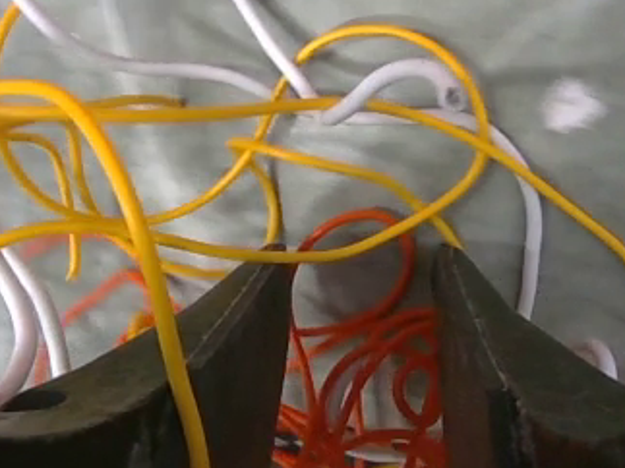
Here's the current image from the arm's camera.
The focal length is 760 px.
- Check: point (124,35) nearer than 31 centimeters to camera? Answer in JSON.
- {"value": true}
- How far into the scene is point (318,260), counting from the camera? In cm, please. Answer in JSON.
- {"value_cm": 15.0}
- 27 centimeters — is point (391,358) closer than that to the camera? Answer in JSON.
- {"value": true}
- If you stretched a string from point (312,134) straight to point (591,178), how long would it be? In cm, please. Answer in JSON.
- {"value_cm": 5.4}
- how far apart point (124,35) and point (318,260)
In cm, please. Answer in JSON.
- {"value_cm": 6.1}
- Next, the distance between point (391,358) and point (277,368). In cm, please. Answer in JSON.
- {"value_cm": 3.3}
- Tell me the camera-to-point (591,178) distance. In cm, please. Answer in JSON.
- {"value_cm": 13.4}
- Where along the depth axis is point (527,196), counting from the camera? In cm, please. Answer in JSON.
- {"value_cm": 13.9}
